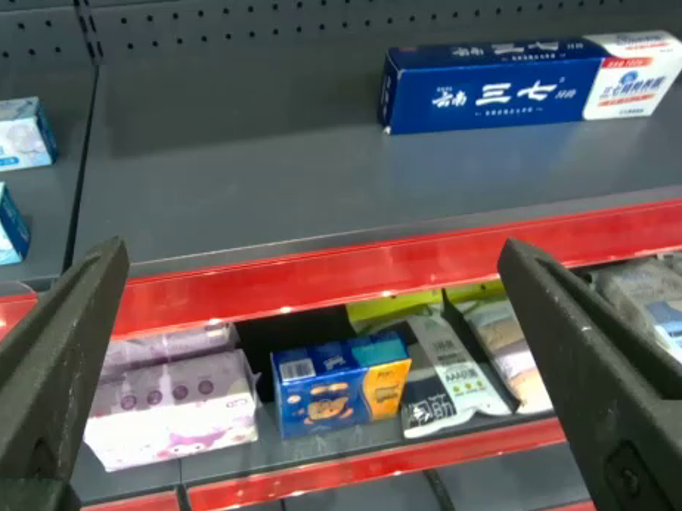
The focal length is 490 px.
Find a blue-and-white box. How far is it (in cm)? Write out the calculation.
Location: (594, 76)
Opposite edges: (381, 92), (681, 70)
Span in pixels = √((681 − 381)² + (92 − 70)²) = 301 px
Real span ≈ 23.6 cm
Distance = focal length × real span ÷ span in pixels = 490 × 23.6 ÷ 301 = 38.4 cm
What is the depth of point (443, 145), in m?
0.390
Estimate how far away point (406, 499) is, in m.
0.992
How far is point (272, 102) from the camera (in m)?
0.447
